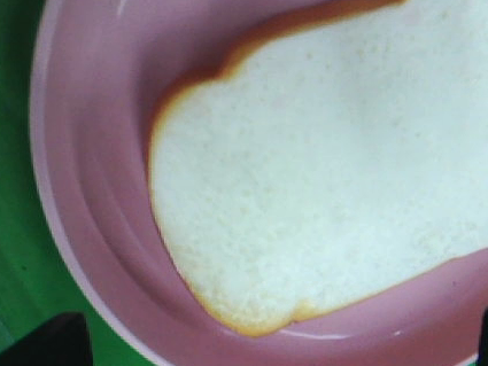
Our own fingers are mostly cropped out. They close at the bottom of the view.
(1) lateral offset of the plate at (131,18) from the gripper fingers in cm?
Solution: left 4.2
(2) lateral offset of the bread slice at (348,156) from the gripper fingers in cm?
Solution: right 2.2
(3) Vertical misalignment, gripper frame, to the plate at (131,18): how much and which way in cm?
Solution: up 6.3
